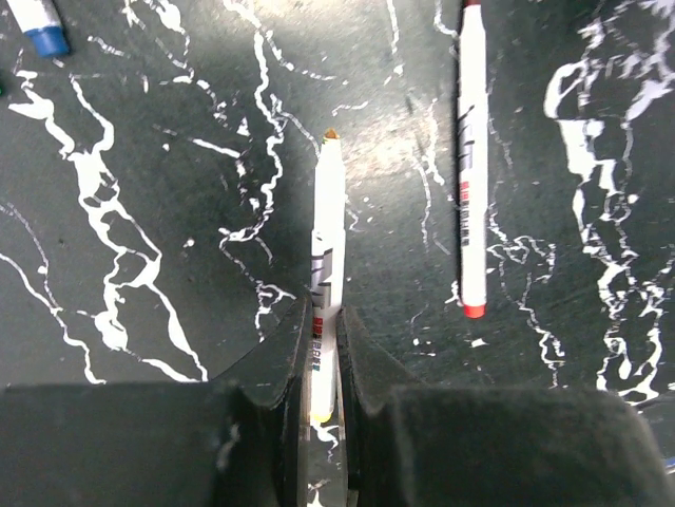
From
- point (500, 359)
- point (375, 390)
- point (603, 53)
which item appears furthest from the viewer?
point (500, 359)

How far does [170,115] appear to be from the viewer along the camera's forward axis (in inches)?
5.85

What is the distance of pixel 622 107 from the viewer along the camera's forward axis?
0.168 metres

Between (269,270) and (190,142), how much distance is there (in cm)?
6.2

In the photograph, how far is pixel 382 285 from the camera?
0.191 m

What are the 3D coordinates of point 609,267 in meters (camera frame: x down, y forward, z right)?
(0.006, 0.204, 0.139)

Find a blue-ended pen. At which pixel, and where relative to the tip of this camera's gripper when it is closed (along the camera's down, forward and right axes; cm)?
(37, 21), offset (-9.0, -2.5, -8.7)

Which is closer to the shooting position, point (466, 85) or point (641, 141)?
point (466, 85)

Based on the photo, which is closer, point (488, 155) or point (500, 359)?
point (488, 155)

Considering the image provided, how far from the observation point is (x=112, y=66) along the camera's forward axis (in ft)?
0.457

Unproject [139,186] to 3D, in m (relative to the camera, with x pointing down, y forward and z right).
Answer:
(-0.027, 0.158, -0.073)

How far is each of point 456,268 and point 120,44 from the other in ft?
0.524

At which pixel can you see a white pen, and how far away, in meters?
(326, 243), 0.121 meters

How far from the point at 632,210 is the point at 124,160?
22.1 centimetres

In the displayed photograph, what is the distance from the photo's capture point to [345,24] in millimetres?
142

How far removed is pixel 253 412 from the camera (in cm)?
4.5

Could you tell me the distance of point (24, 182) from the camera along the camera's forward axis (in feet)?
0.499

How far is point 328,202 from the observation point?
4.50 inches

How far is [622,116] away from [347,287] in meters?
0.136
